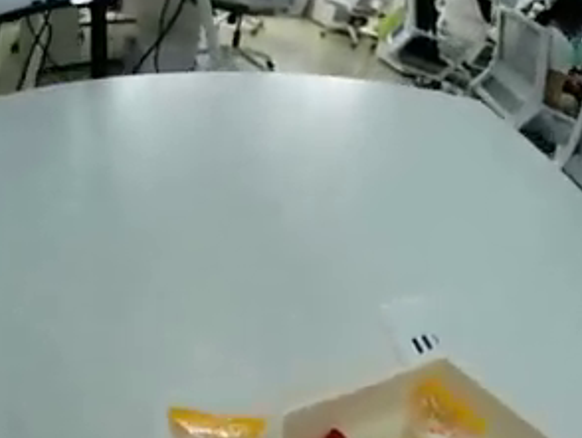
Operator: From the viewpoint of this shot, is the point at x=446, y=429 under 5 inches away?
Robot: no
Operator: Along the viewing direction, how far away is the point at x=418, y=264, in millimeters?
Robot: 365 millimeters
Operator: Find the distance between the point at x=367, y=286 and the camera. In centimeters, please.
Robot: 32.6 centimeters
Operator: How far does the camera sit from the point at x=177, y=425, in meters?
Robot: 0.202 meters
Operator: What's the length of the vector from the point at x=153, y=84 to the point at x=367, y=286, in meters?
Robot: 0.404 meters
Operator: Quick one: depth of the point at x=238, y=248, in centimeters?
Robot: 32.5 centimeters
